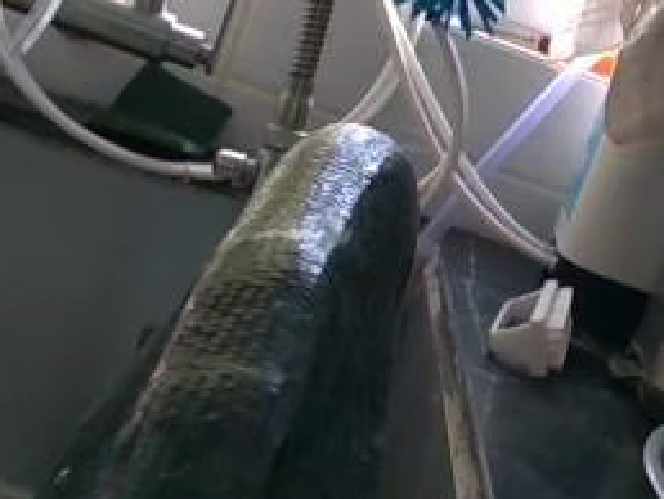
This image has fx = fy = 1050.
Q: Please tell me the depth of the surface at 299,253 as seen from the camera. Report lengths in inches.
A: Depth: 2.8 in.
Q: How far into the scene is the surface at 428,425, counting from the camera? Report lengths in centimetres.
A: Approximately 41.9 cm.
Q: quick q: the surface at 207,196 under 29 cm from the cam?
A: no
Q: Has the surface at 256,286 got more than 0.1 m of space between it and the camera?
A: no
